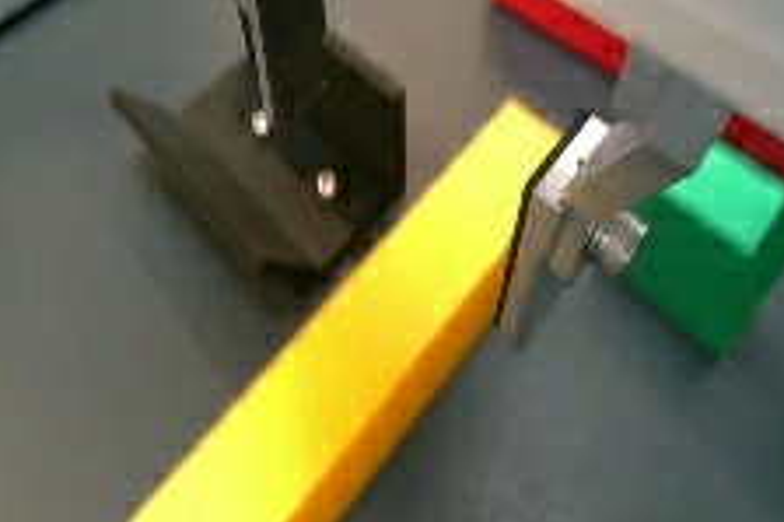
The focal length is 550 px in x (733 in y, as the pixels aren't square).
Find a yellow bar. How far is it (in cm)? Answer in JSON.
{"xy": [239, 516], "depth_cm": 17.3}
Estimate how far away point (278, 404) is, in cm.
18.9
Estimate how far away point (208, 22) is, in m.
0.347
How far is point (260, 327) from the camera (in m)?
0.246
